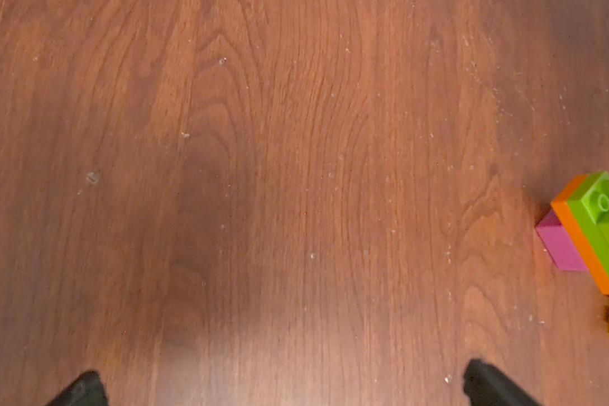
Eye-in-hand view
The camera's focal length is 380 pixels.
Query: If the wrist camera were remounted upside down, on which side of the green building block near (604, 241) would the gripper show up in its photos, left or right? Return JSON.
Result: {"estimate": "right"}
Query: If the photo were rotated a quarter turn counterclockwise, would the green building block near (604, 241) end up nearer the bottom or top? Return JSON.
Result: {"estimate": "top"}
Query: Suppose the robot wants the pink brick near (562, 248) to leave its view as fast as possible. Should it rotate the camera left or right? Return JSON.
Result: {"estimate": "left"}
